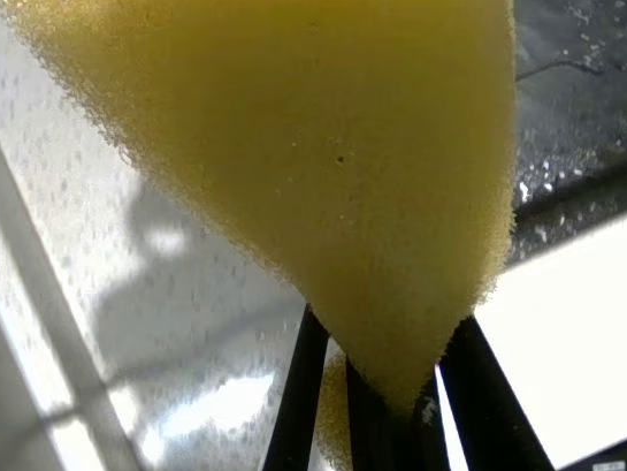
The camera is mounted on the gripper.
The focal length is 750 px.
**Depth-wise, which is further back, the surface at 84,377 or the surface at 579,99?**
surface at 579,99

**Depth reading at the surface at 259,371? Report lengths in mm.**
358

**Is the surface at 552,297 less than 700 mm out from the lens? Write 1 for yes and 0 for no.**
1

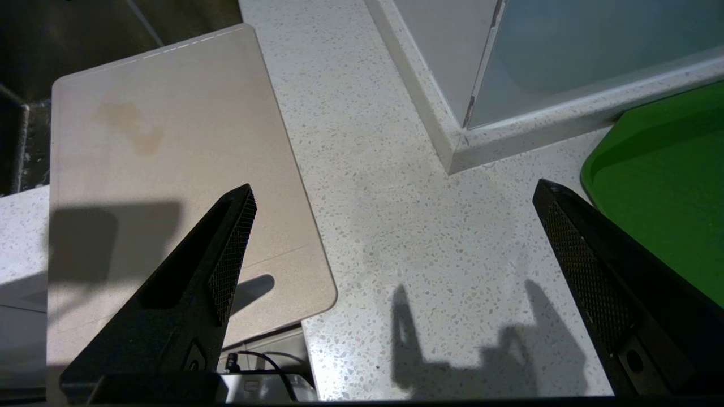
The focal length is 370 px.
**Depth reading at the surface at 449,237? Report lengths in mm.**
332

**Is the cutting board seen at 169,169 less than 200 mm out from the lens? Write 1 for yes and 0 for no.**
0

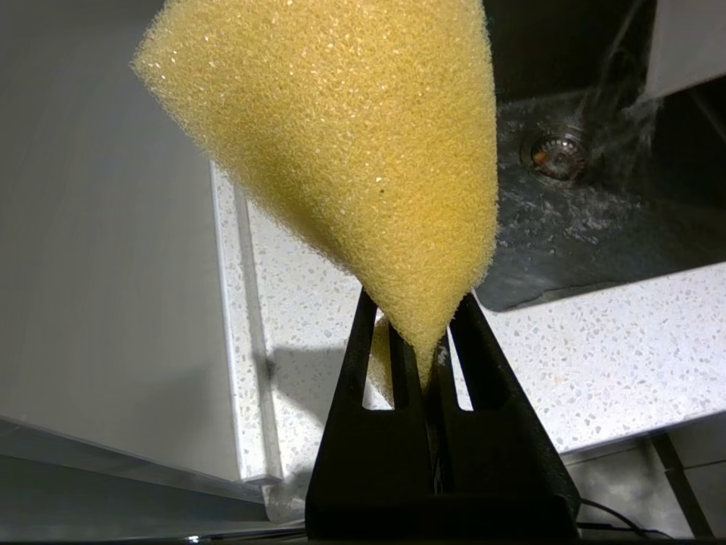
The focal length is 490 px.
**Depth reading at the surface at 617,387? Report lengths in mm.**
320

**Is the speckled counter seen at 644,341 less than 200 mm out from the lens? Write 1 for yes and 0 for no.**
0

